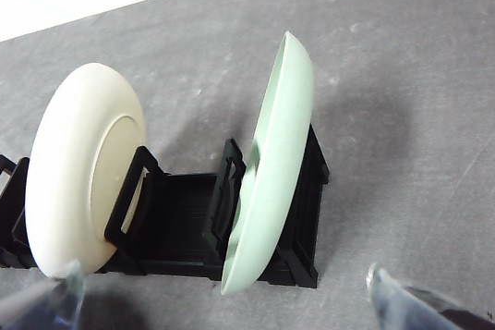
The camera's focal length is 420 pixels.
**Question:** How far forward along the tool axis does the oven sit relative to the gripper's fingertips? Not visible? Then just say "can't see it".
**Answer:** can't see it

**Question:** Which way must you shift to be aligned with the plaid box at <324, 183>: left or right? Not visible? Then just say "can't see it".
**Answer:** can't see it

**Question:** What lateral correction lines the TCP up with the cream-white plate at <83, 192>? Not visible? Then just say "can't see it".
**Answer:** left by 111 mm

